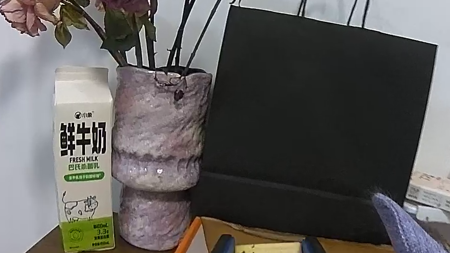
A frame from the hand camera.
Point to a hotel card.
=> The camera can't see the hotel card from here.
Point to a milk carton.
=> (83, 163)
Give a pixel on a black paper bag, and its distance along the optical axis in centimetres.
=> (314, 130), 40.3 centimetres
